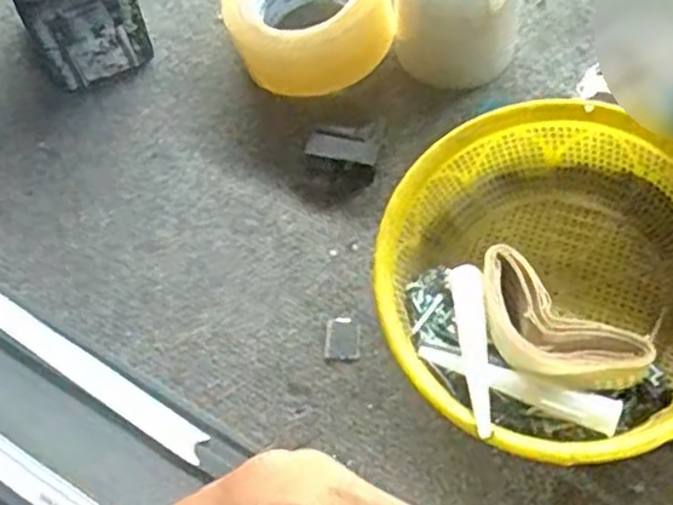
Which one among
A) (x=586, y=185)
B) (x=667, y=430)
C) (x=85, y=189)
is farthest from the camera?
(x=85, y=189)

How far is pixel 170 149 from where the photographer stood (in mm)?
553

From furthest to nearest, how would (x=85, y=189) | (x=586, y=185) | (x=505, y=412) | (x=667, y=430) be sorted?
(x=85, y=189), (x=586, y=185), (x=505, y=412), (x=667, y=430)

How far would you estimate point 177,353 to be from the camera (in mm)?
477

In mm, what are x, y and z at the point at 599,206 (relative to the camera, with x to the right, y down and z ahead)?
(159, -28, 470)

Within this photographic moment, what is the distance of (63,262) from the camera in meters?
0.506

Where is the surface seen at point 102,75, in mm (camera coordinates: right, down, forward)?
(-174, -131, 571)

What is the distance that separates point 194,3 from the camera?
0.617 meters

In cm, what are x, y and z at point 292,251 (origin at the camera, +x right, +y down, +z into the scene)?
(-2.9, -0.1, 50.6)

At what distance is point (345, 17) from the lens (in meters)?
0.519

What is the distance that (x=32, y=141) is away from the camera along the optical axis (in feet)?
1.827

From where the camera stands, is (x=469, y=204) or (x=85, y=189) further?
(x=85, y=189)

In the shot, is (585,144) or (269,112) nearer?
(585,144)

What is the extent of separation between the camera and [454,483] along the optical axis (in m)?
0.436

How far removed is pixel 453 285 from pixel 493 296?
2.4cm

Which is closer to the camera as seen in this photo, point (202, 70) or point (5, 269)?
point (5, 269)

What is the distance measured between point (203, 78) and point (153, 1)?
0.094 m

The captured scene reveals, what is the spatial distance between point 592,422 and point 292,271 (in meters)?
0.201

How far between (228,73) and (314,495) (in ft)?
1.459

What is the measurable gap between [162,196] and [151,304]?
8.3cm

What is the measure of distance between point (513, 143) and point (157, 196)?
0.790 feet

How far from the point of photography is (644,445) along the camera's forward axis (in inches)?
14.52

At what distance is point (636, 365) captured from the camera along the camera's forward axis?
40.4 centimetres
